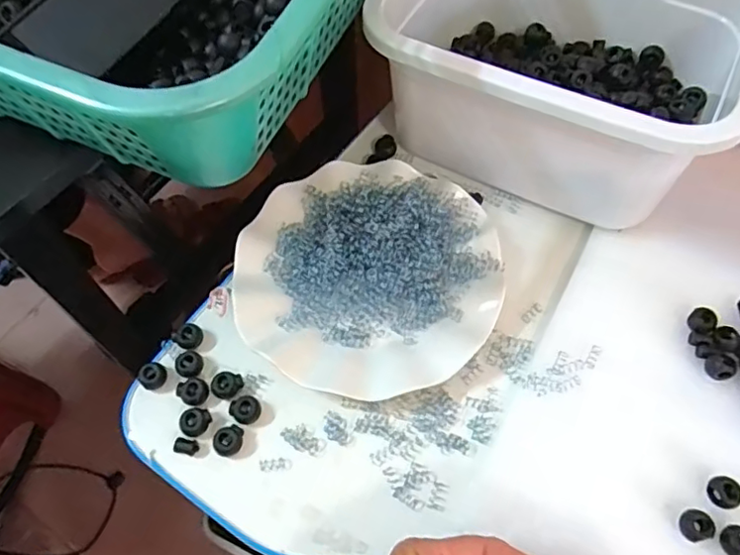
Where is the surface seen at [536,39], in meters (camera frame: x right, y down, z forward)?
(0.142, -0.203, 0.484)

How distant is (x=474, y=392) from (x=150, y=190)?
0.343 m

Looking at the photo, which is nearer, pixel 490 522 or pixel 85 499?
pixel 490 522

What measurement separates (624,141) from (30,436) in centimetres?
106.5

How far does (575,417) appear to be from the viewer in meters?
0.357

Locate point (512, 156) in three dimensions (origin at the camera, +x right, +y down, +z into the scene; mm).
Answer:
(105, -90, 419)

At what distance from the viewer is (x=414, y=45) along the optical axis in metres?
0.360

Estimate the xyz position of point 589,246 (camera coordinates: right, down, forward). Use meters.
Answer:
(0.165, -0.023, 0.425)

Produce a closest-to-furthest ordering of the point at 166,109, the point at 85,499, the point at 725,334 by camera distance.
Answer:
the point at 166,109
the point at 725,334
the point at 85,499

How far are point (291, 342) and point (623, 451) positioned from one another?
0.219 m

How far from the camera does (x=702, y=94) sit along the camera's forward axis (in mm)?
424

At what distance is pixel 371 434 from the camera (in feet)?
1.186

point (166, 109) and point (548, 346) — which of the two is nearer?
point (166, 109)

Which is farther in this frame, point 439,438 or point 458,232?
point 458,232

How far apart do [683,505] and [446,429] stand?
14.3 centimetres

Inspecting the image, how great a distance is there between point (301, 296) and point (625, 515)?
243 millimetres

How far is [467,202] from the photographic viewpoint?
422mm

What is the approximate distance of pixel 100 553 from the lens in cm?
92.1

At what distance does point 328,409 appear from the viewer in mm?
368

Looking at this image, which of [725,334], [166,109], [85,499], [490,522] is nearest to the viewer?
[166,109]

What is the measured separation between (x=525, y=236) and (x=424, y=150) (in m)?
0.106

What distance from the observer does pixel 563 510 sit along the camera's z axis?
0.333 metres

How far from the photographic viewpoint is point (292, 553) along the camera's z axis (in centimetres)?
33.1
